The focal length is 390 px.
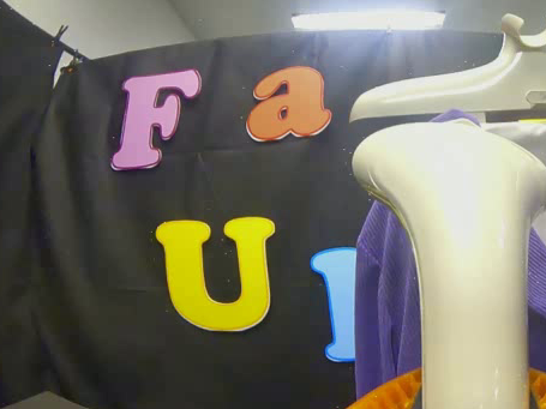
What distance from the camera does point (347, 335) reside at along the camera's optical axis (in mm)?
871

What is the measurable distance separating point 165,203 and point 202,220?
122mm

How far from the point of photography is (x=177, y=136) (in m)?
1.086

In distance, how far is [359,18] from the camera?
8.783 feet

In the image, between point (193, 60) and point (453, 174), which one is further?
point (193, 60)

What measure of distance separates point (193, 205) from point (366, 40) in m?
0.740

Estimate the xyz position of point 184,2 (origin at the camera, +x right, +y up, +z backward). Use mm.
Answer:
(-925, 1698, -2718)

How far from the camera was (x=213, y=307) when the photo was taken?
966 millimetres

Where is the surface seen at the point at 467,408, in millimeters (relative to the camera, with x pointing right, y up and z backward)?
(44, -64, -83)

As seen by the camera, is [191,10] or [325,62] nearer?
[325,62]

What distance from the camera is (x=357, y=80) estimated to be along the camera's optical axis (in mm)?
1054

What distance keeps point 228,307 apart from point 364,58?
2.831 feet

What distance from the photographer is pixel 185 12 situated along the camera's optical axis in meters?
2.844

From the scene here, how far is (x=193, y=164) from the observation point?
1.060 meters

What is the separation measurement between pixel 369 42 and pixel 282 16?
82.97 inches

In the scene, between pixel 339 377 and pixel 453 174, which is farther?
pixel 339 377

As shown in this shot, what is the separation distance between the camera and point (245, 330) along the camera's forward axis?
3.080 feet
